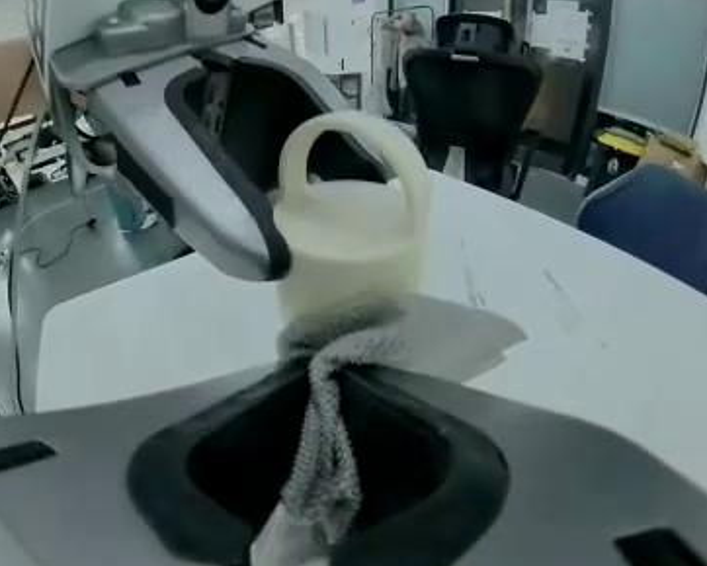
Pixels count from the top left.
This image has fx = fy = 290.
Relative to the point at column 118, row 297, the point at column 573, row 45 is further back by 1436 millimetres.
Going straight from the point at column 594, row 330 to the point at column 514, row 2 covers 3312 millimetres.
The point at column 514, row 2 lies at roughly 1826 millimetres from the camera.
